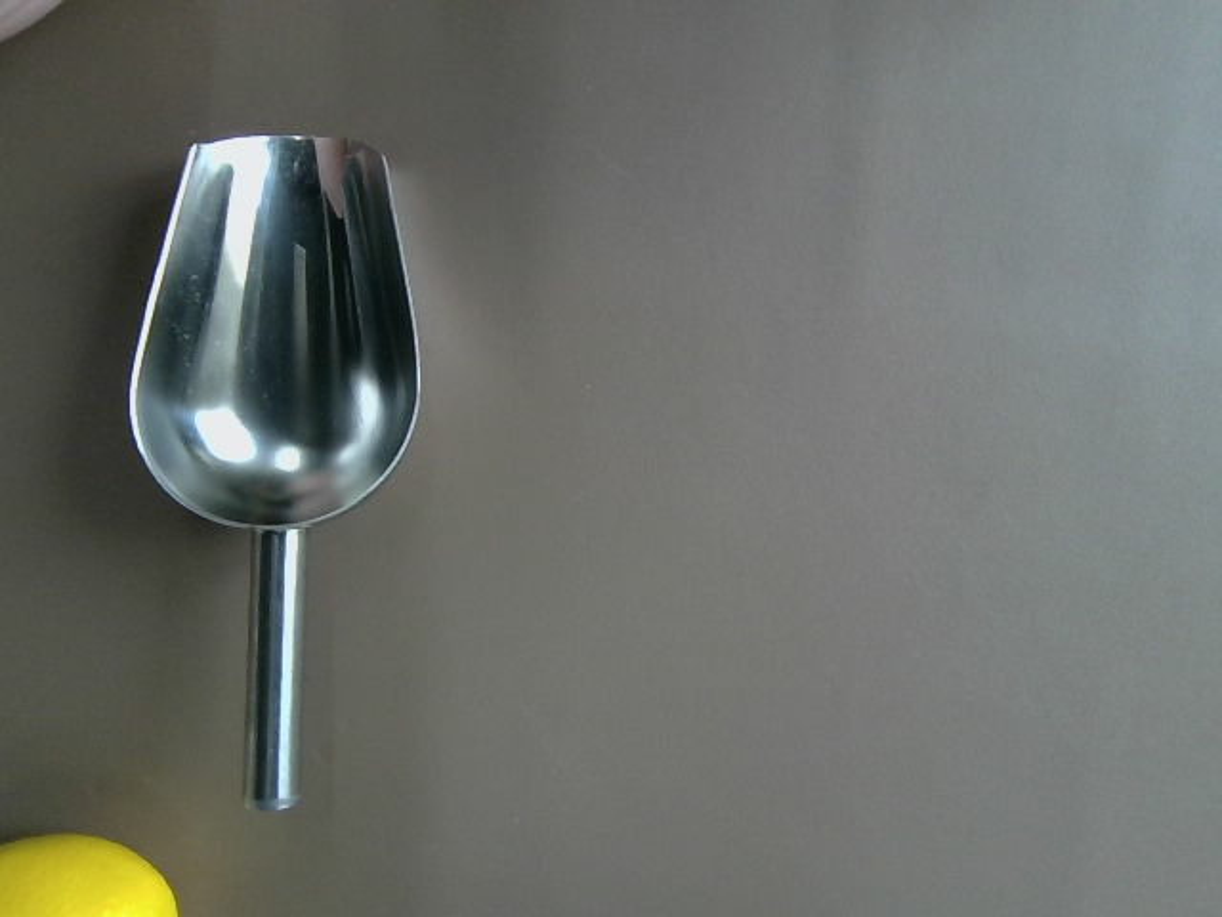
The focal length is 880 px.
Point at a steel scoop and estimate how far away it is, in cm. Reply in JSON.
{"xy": [275, 365], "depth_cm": 32.9}
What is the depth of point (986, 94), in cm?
35.4
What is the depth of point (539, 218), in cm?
34.7
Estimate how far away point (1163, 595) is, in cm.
37.4
